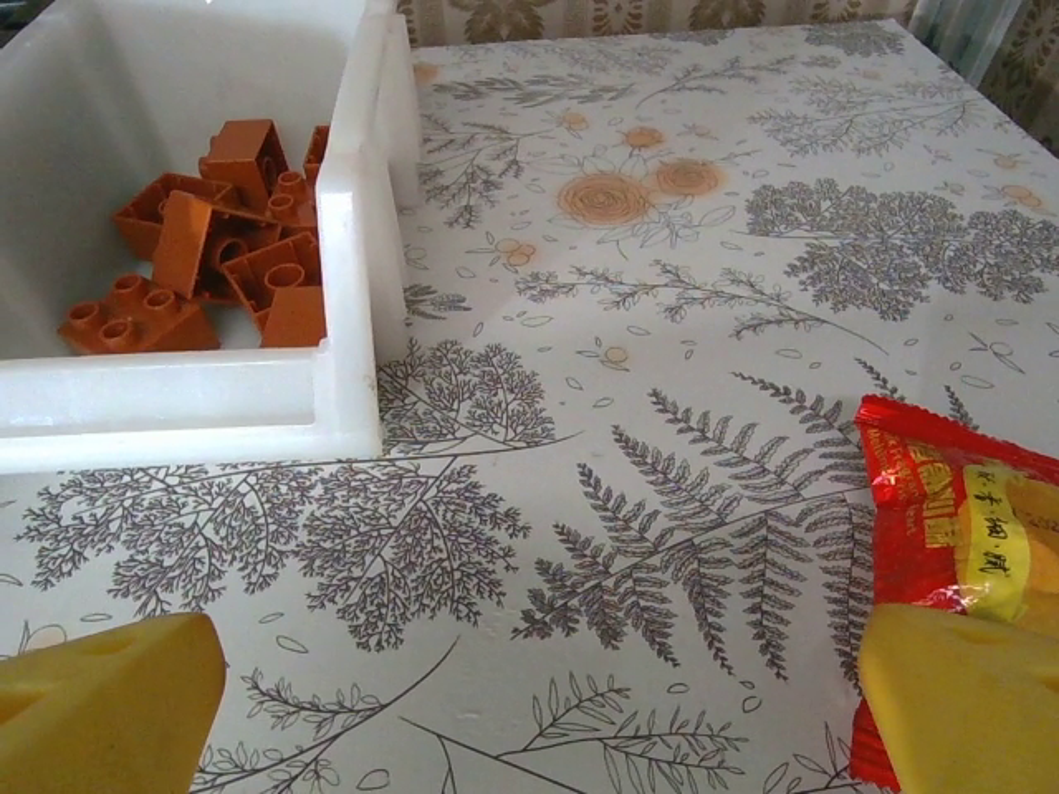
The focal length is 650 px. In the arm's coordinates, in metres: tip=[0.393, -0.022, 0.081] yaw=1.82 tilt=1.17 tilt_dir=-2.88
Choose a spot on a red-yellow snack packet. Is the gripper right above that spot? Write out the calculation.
Red-yellow snack packet: pixel (965, 500)
Going straight down, the gripper lands at: (548, 757)
Error right in the picture ~ 0.100 m
Error up in the picture ~ 0.046 m
Picture right, in the arm's axes = (cos(yaw), sin(yaw)) = (cos(1.82), sin(1.82)) = (-0.247, 0.969)
Picture up, in the arm's axes = (-sin(yaw), cos(yaw)) = (-0.969, -0.247)
Move = error right * picture right + error up * picture up = 0.100 * (-0.247, 0.969) + 0.046 * (-0.969, -0.247) = (-0.069, 0.086) m
Target = tip + move = (0.393, -0.022) + (-0.069, 0.086) = (0.324, 0.064) m
Length of the move = sqrt((-0.069)**2 + 0.086**2) = 0.110 m
Lined up (within 0.02 m)? 0.110 >= 0.02, so no
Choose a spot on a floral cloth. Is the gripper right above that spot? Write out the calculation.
Floral cloth: pixel (593, 583)
Going straight down, the gripper lands at: (548, 757)
Error right in the picture ~ 0.014 m
Error up in the picture ~ 0.041 m
Picture right, in the arm's axes = (cos(yaw), sin(yaw)) = (cos(1.82), sin(1.82)) = (-0.247, 0.969)
Picture up, in the arm's axes = (-sin(yaw), cos(yaw)) = (-0.969, -0.247)
Move = error right * picture right + error up * picture up = 0.014 * (-0.247, 0.969) + 0.041 * (-0.969, -0.247) = (-0.043, 0.003) m
Target = tip + move = (0.393, -0.022) + (-0.043, 0.003) = (0.350, -0.019) m
Length of the move = sqrt((-0.043)**2 + 0.003**2) = 0.043 m
Lined up (within 0.02 m)? 0.043 >= 0.02, so no
